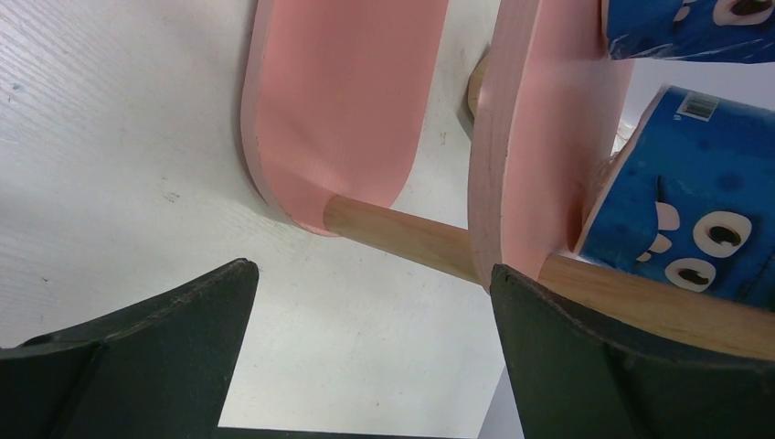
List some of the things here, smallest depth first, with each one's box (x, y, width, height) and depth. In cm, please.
- blue cartoon package: [601, 0, 174, 64]; 16.1 cm
- blue cartoon package: [576, 87, 199, 223]; 16.2 cm
- pink wooden rack: [241, 0, 534, 360]; 28.9 cm

